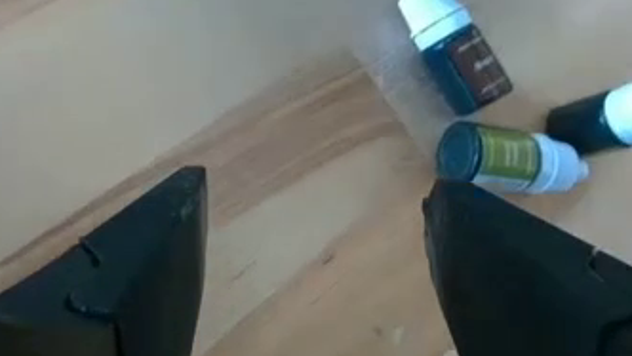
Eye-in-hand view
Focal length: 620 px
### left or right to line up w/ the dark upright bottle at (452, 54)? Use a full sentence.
The dark upright bottle at (452, 54) is positioned to the gripper's right.

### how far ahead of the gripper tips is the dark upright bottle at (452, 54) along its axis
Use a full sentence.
The dark upright bottle at (452, 54) lies ahead of the gripper tips, along the gripper axis, by 76 mm.

